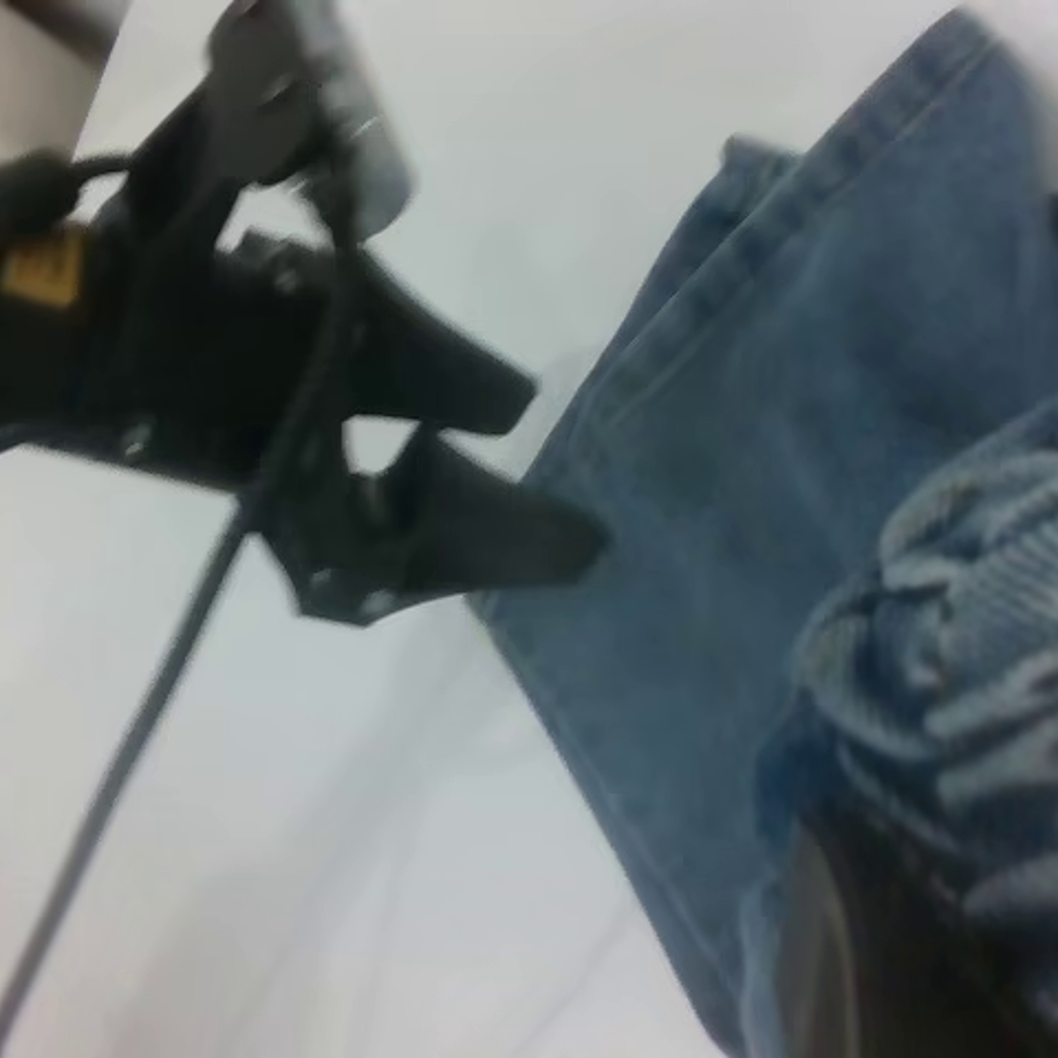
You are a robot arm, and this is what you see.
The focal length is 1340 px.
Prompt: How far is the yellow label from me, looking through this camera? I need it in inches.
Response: 11.8 inches

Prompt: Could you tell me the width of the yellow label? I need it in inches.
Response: 0.7 inches

